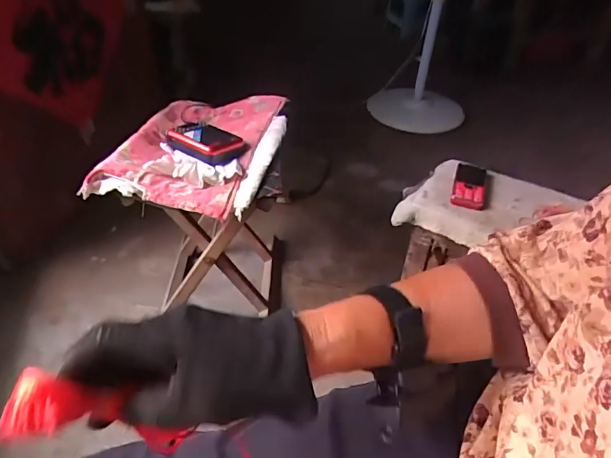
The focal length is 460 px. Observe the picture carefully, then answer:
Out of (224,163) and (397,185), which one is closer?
(224,163)

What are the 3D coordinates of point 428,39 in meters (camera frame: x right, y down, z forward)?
(0.431, -0.664, 1.613)

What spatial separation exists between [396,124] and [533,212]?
2.557 feet

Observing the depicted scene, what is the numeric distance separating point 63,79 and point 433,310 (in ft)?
3.37

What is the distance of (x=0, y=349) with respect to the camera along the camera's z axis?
1.04 m

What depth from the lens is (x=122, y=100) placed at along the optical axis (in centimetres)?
125.8

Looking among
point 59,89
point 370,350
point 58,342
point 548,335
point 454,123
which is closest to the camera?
point 370,350

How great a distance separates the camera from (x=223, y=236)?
2.683ft

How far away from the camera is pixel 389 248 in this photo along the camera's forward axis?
100.4 cm

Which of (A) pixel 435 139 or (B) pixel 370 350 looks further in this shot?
(A) pixel 435 139

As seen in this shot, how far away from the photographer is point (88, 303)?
0.98m

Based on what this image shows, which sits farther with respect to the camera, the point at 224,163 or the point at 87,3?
the point at 87,3

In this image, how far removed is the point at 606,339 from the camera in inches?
9.95

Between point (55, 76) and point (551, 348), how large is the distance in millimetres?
1092

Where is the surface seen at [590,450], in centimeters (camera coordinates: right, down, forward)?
(14.8, 11.5, 23.8)

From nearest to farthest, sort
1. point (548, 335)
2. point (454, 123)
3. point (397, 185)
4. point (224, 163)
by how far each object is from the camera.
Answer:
point (548, 335) < point (224, 163) < point (397, 185) < point (454, 123)

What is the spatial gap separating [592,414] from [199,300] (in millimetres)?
884

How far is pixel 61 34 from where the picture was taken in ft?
3.20

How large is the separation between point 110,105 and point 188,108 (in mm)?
477

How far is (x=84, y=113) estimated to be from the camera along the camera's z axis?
1.21m

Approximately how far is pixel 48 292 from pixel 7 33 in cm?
52.2

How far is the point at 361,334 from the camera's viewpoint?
0.31m

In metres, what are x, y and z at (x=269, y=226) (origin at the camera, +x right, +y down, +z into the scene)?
(-0.090, -0.005, 1.133)
